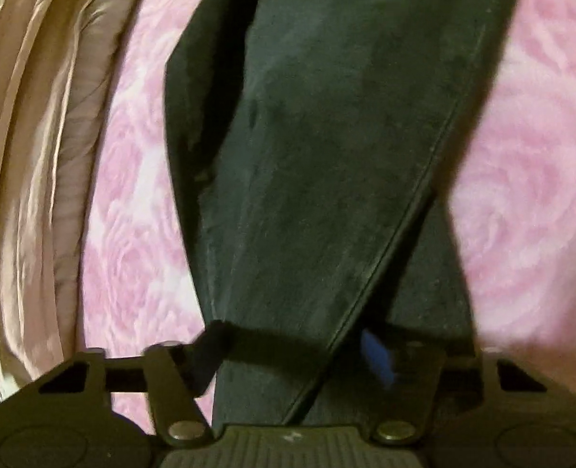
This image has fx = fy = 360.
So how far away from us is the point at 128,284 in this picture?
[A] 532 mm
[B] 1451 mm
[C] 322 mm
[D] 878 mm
[C] 322 mm
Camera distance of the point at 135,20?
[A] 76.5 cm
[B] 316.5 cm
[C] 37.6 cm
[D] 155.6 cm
[C] 37.6 cm
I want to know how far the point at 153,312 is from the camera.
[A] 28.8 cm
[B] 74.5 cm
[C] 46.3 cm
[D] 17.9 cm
[A] 28.8 cm
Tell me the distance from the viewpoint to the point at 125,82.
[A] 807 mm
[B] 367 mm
[B] 367 mm
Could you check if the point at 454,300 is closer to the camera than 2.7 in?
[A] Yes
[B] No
[B] No
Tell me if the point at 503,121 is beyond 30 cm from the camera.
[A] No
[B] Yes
[A] No
